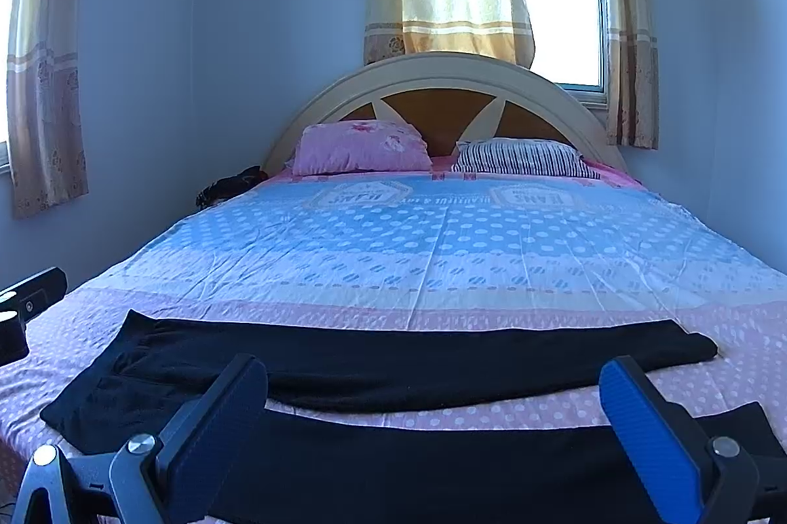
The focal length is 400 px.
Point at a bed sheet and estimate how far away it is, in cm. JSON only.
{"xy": [418, 250], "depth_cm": 83.1}
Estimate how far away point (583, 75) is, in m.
1.97
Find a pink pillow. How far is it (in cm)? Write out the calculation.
Pixel: (356, 144)
Endpoints: (296, 149), (425, 144)
Apparent size = sqrt((425 - 296)^2 + (149 - 144)^2) = 129 px
Actual size ≈ 56.1 cm
Distance = focal length * actual size / apparent size = 400 * 56.1 / 129 = 174.0 cm
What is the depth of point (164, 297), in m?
0.63
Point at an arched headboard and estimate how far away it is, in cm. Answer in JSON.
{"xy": [454, 97], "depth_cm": 190.5}
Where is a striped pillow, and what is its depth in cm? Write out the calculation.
Pixel: (509, 156)
Endpoints: (459, 153), (582, 159)
Apparent size = sqrt((582 - 459)^2 + (159 - 153)^2) = 123 px
Actual size ≈ 54.7 cm
Distance = focal length * actual size / apparent size = 400 * 54.7 / 123 = 177.9 cm
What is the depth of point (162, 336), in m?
0.45
